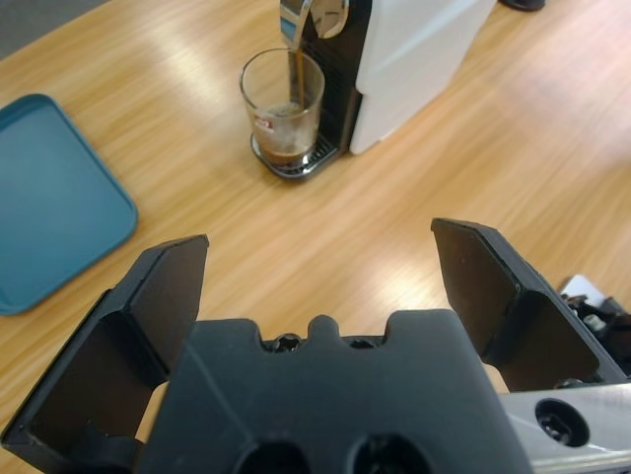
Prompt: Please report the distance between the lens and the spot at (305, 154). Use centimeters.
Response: 30 cm

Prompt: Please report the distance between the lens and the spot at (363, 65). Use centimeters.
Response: 23 cm

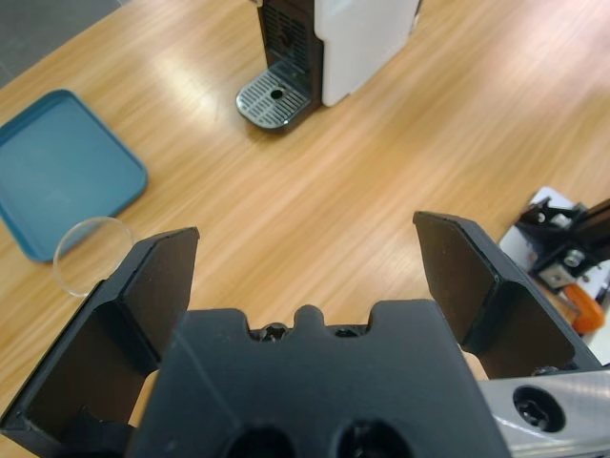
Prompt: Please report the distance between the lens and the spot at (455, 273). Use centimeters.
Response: 9 cm

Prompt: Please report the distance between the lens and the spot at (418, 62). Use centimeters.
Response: 41 cm

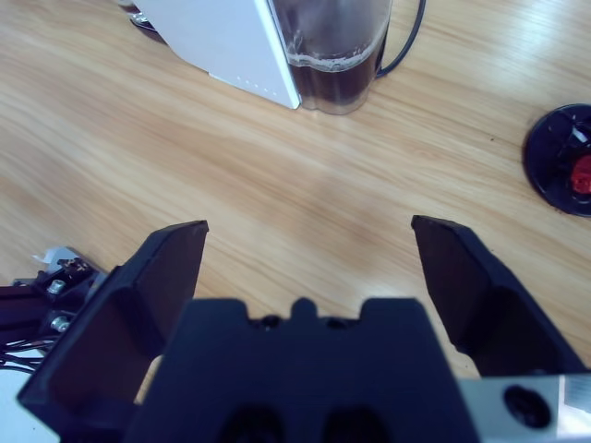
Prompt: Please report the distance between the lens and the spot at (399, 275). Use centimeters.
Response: 27 cm

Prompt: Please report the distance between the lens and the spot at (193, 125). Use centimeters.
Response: 33 cm

